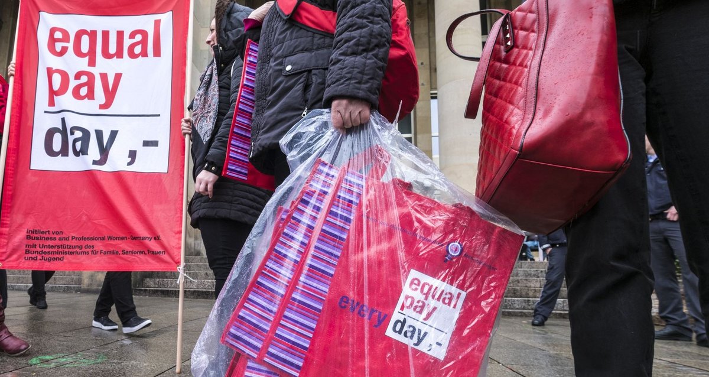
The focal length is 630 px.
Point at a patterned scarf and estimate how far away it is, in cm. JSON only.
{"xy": [206, 103], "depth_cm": 271.1}
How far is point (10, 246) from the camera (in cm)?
317.6
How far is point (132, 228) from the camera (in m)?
3.188
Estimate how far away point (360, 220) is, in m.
1.786
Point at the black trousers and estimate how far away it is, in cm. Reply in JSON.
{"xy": [223, 246], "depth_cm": 250.8}
